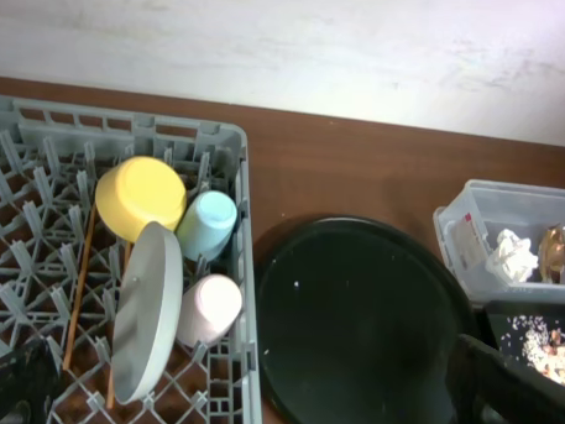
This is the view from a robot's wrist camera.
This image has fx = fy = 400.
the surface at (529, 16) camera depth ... 70 centimetres
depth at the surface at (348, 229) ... 67 centimetres
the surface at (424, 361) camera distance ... 59 centimetres
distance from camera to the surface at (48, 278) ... 49 centimetres
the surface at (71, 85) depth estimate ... 68 centimetres
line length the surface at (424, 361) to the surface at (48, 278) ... 53 centimetres
